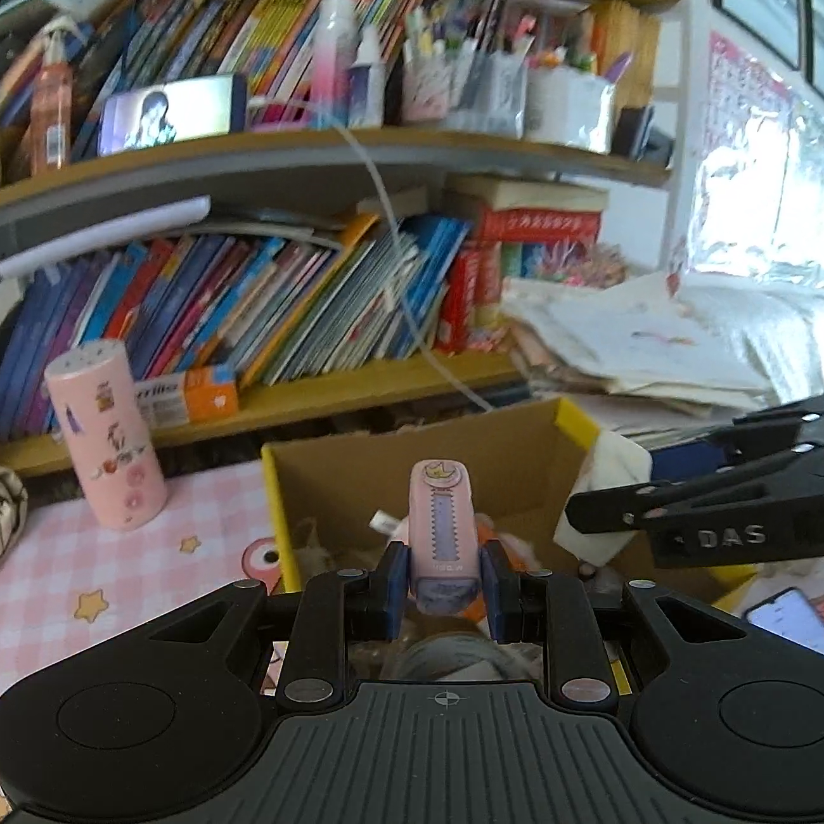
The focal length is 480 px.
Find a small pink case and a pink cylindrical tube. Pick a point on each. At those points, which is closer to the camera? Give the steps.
Small pink case: pixel (442, 527), depth ~ 15.7 cm
Pink cylindrical tube: pixel (107, 438), depth ~ 32.5 cm
Depths: 15.7 < 32.5
Answer: small pink case
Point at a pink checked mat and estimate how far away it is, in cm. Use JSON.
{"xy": [131, 571], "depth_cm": 33.2}
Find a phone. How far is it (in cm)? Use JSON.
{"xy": [793, 622], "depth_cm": 30.2}
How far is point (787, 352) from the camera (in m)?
1.019
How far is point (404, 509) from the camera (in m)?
0.363
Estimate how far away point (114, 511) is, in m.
0.355
